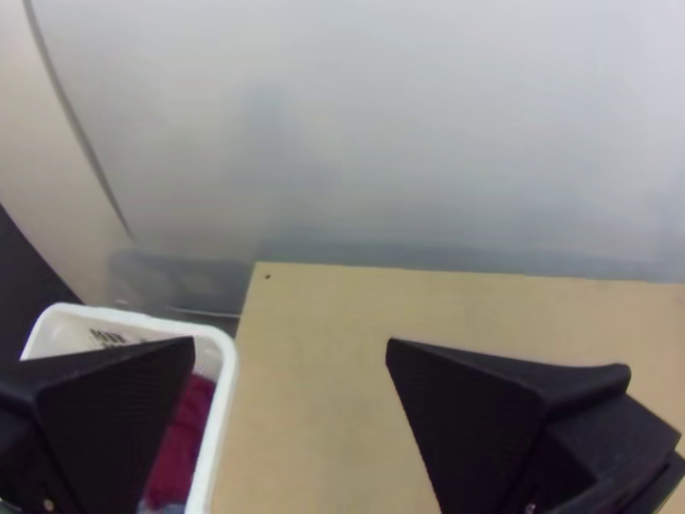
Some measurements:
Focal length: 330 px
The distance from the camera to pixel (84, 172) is 0.524 m.
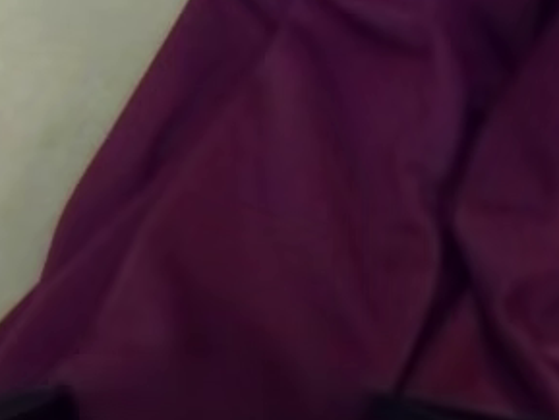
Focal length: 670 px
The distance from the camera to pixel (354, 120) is 0.146 m.
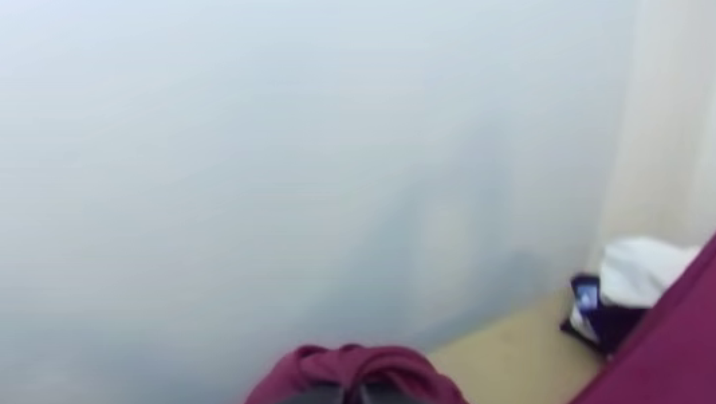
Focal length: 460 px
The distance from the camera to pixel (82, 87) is 0.439 m.
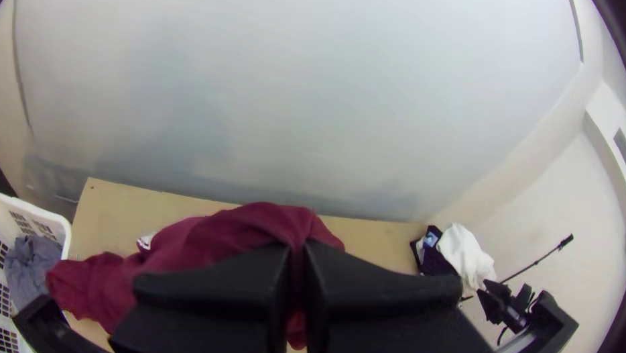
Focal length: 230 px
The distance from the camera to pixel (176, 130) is 0.481 m.
